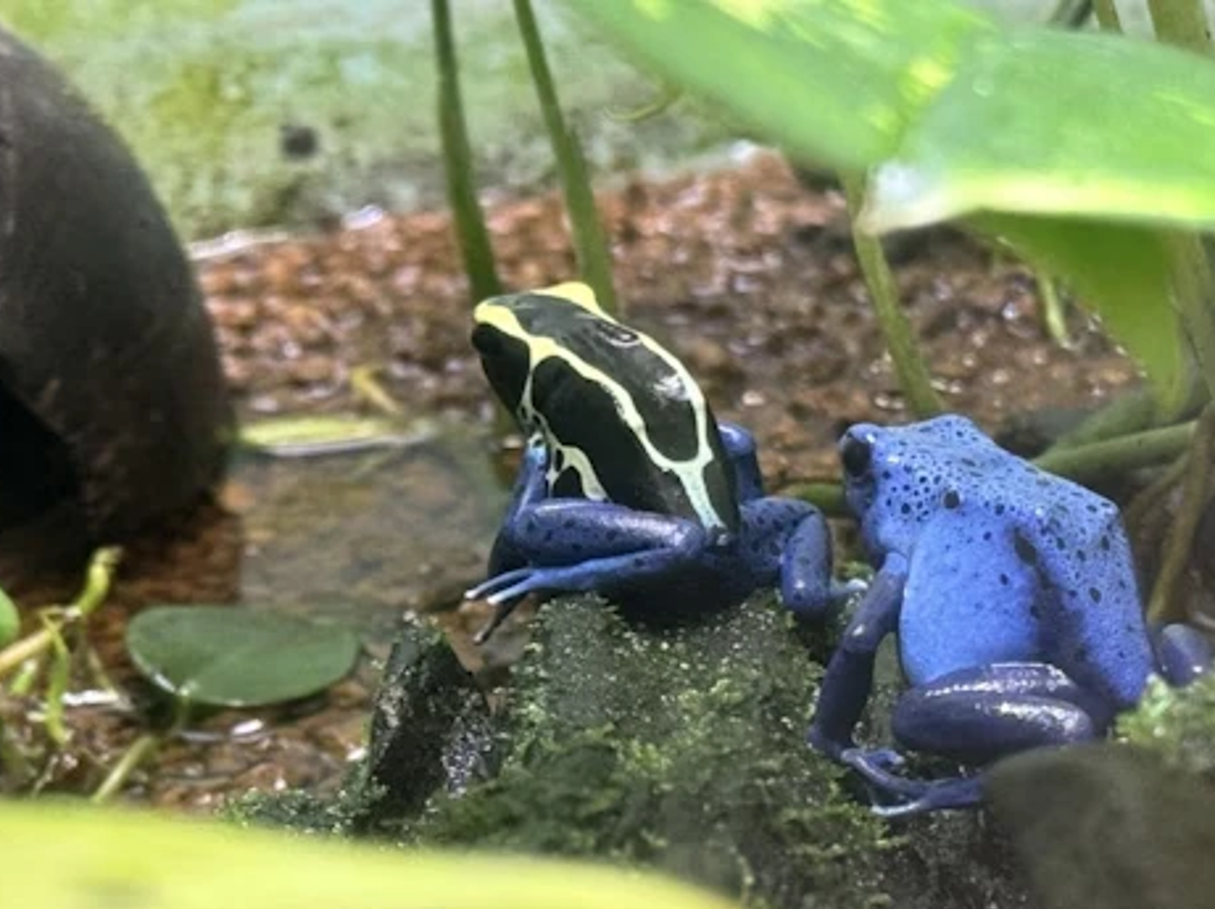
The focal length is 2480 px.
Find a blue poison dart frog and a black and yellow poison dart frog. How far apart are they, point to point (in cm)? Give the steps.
Blue poison dart frog: pixel (984, 612), depth ≈ 24.6 cm
Black and yellow poison dart frog: pixel (631, 472), depth ≈ 27.9 cm
Offset in the image plane ≈ 4.0 cm
Depth offset = 27.9 − 24.6 = 3.3 cm
Distance = √(offset in the image plane² + depth offset²) = √(4.0² + 3.3²) = 5.2 cm
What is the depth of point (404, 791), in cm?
24.8
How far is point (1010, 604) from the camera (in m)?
0.246
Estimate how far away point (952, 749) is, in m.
0.231
